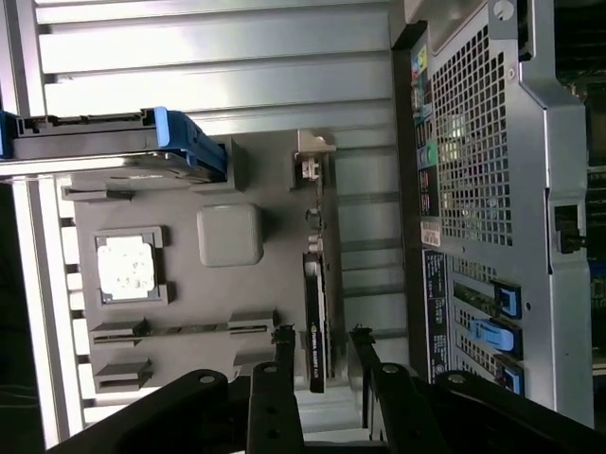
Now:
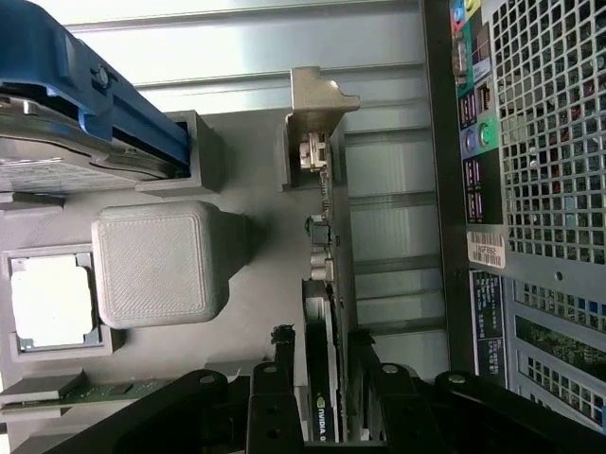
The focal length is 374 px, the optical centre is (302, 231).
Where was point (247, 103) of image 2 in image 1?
[263, 124]
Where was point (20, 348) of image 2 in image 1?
[103, 300]
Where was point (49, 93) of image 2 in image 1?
[181, 150]
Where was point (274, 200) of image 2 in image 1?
[283, 198]
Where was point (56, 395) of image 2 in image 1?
[130, 332]
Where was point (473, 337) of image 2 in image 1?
[425, 297]
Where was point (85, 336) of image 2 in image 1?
[149, 292]
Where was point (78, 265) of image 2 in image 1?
[144, 242]
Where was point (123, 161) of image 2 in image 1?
[191, 174]
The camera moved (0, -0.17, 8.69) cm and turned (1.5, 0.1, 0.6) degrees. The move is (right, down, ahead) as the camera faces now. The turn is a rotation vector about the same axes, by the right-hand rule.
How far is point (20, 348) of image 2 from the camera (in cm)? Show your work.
In image 1: (103, 300)
Lens distortion: small
Corrected for the turn = (103, 300) rotated by (-1.5, -0.1, -0.6) degrees = (102, 312)
Disparity in x = 102 - 20 = 82 px
Pixels from centre = 102 - 302 = -200 px
Depth = (focal length × move right - pixels from centre × move ahead) / disparity = (374 × 0 - (-200) × 8.69) / 82 = (0 - (-1738)) / 82 = 1738 / 82 = 21.2 cm
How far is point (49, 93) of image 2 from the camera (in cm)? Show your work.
In image 1: (181, 150)
Lens distortion: small
Corrected for the turn = (181, 150) rotated by (-1.5, -0.1, -0.6) degrees = (180, 161)
Disparity in x = 180 - 49 = 131 px
Pixels from centre = 180 - 302 = -122 px
Depth = (focal length × move right - pixels from centre × move ahead) / disparity = (374 × 0 - (-122) × 8.69) / 131 = (0 - (-1060.18)) / 131 = 1060.18 / 131 = 8.1 cm
